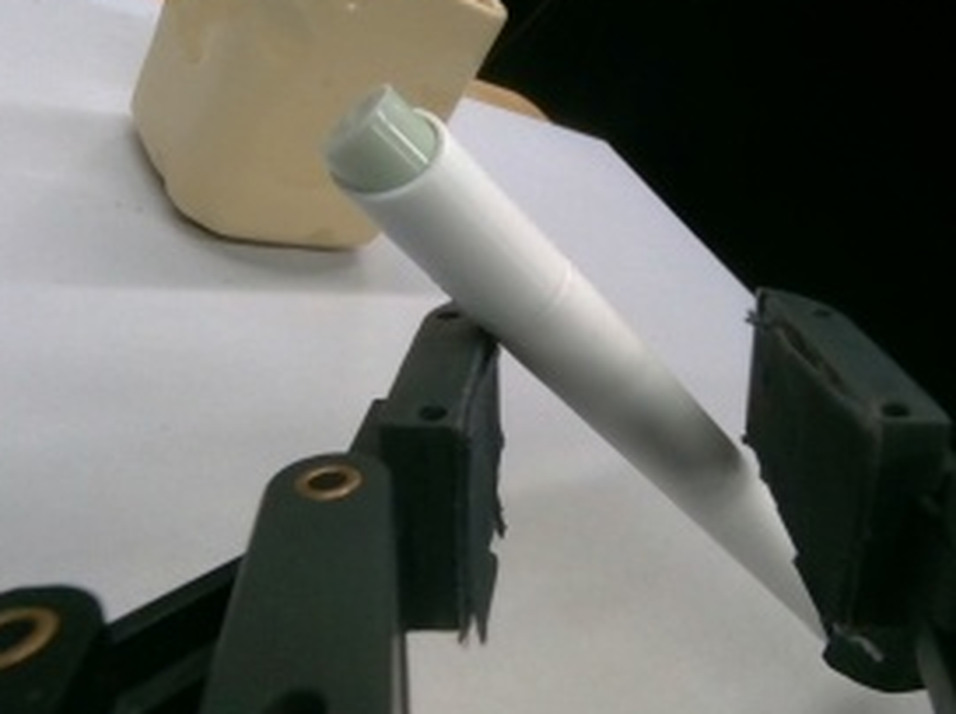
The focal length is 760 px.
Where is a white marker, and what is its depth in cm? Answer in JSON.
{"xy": [418, 183], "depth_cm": 10.0}
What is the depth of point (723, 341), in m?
0.461
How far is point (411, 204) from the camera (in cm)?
10.1
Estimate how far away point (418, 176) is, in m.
0.100
